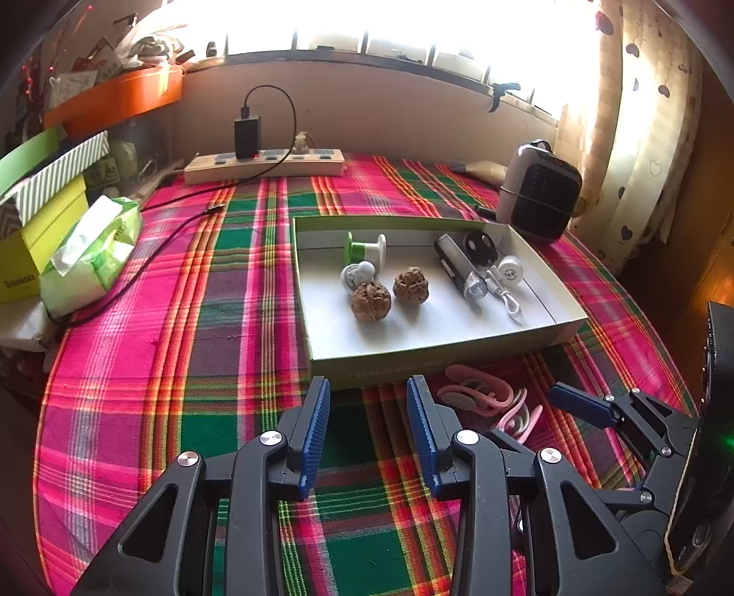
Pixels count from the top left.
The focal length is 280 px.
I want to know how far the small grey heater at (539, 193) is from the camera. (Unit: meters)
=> 0.299 meters
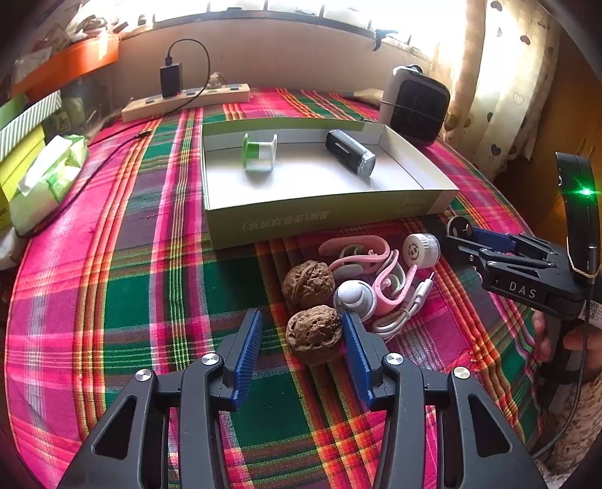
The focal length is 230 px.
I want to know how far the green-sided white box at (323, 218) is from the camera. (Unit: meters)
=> 0.159 meters
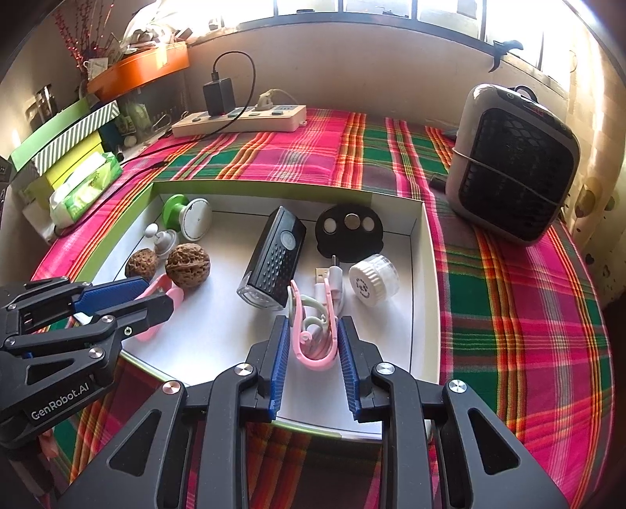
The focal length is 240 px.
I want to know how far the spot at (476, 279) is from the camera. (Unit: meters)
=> 0.154 meters
